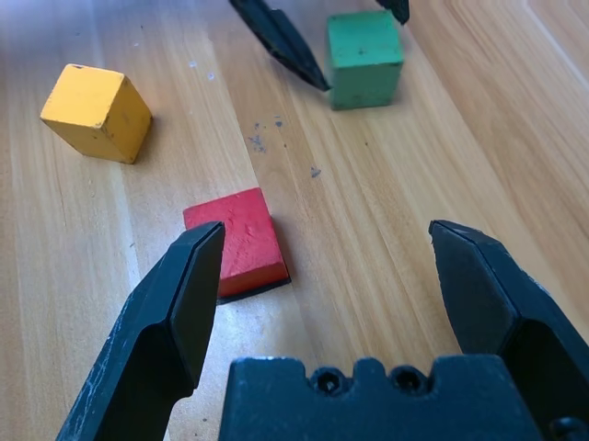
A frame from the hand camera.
Say whether the red block seen at 237,241 is located less than 40 centimetres from the camera that shot this. Answer yes or no.
yes
Say whether the surface at 251,220 is located less than 10 centimetres from the camera that shot this. Answer yes or no.
no
Say whether the surface at 265,197 is located less than 35 centimetres from the camera that shot this. Answer yes or no.
yes
Say whether the surface at 198,201 is located less than 10 centimetres from the camera that shot this. Answer yes or no.
no
Say whether the surface at 317,57 is located less than 10 centimetres from the camera that shot this. Answer yes or no.
no
